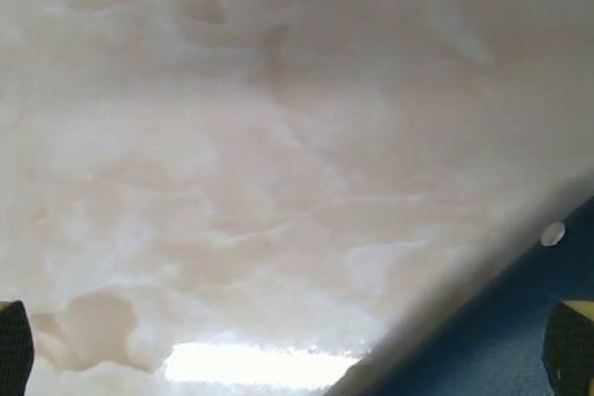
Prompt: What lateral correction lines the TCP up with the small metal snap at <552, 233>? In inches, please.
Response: Estimate: 2.5 inches to the right.

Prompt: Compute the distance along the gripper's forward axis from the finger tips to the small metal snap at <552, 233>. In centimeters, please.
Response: About 3.2 centimeters along the axis.

